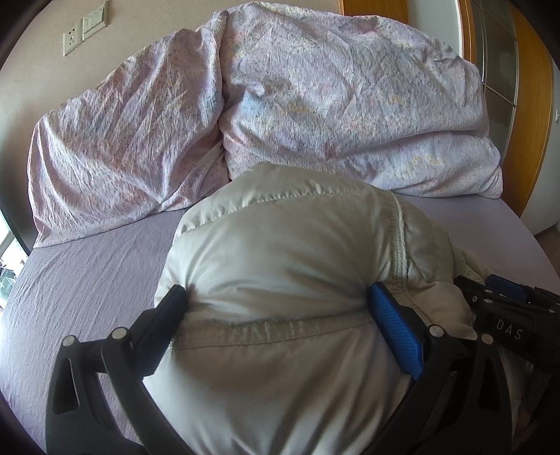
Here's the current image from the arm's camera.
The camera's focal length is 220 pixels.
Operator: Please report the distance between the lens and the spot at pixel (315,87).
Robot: 9.8 in
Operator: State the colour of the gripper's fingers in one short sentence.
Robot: The gripper's fingers are mostly black.
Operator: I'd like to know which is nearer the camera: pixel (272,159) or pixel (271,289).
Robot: Pixel (271,289)
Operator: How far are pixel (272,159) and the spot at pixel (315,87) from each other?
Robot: 4.8 in
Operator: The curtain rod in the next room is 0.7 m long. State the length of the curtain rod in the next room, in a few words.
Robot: 0.7 m
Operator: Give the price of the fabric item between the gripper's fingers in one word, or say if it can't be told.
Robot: Unknown
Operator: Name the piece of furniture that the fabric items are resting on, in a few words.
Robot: A bed
